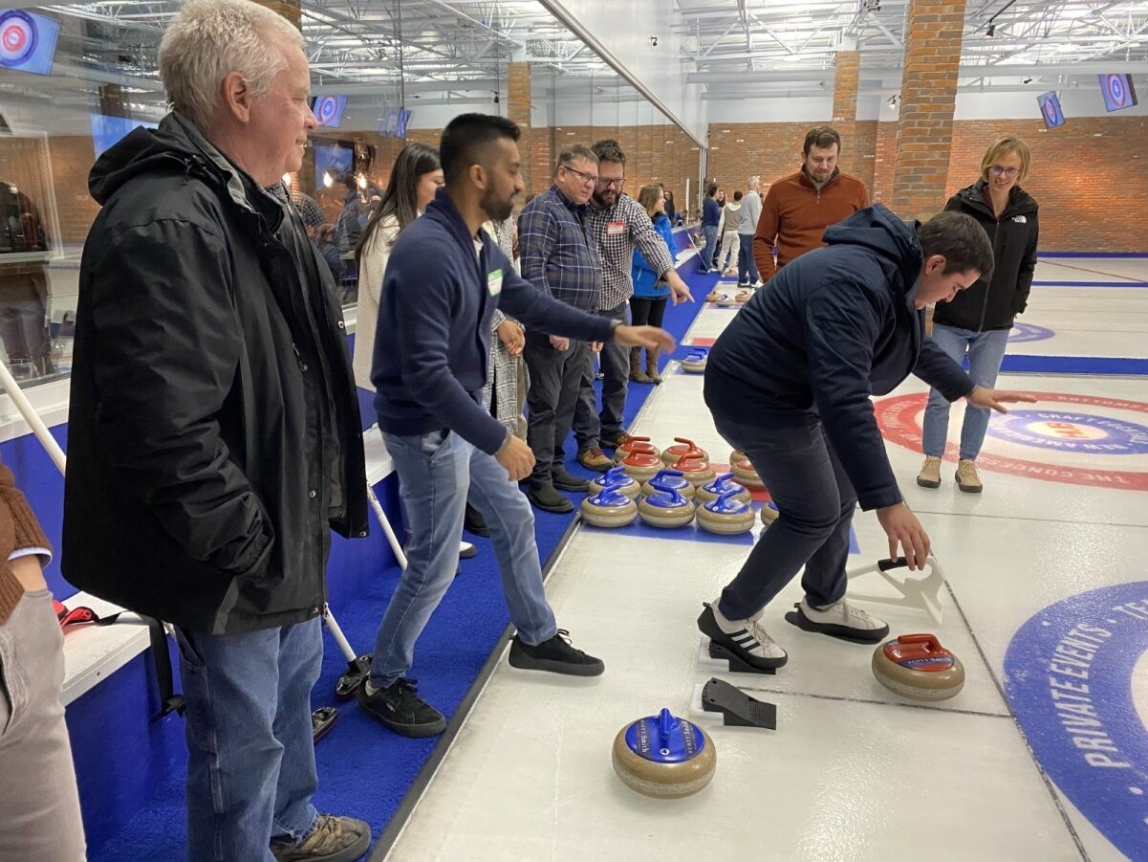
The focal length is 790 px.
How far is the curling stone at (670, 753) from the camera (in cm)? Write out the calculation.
Edge pixels: (612, 753), (716, 753)
Physical span: about 27.2 cm
Span in pixels = 716 - 612 = 104 px
Depth = focal length * physical span / span in pixels = 790 * 27.2 / 104 = 206.6 cm
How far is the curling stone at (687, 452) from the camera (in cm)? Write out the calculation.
Edge pixels: (662, 458), (707, 452)
Physical span: about 25.8 cm
Span in pixels = sqrt((707 - 662)^2 + (458 - 452)^2) = 45 px
Depth = focal length * physical span / span in pixels = 790 * 25.8 / 45 = 452.9 cm
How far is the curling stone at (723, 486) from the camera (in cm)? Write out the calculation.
Edge pixels: (696, 492), (750, 494)
Physical span: about 26.9 cm
Span in pixels = sqrt((750 - 696)^2 + (494 - 492)^2) = 54 px
Depth = focal length * physical span / span in pixels = 790 * 26.9 / 54 = 393.5 cm
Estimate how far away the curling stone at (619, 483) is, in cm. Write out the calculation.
Edge pixels: (590, 485), (641, 489)
Physical span: about 26.4 cm
Span in pixels = sqrt((641 - 590)^2 + (489 - 485)^2) = 51 px
Depth = focal length * physical span / span in pixels = 790 * 26.4 / 51 = 408.9 cm
